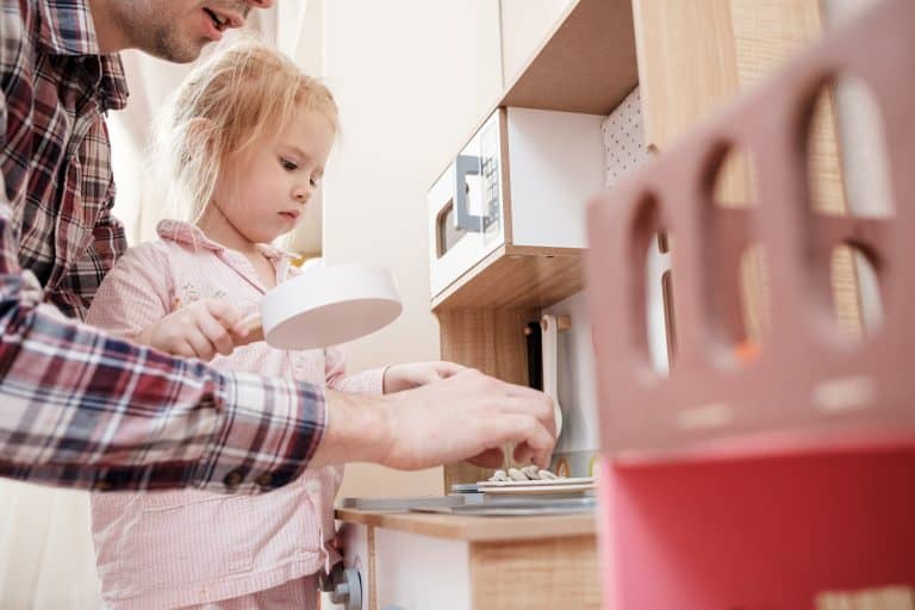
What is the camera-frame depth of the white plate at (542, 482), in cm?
107.0
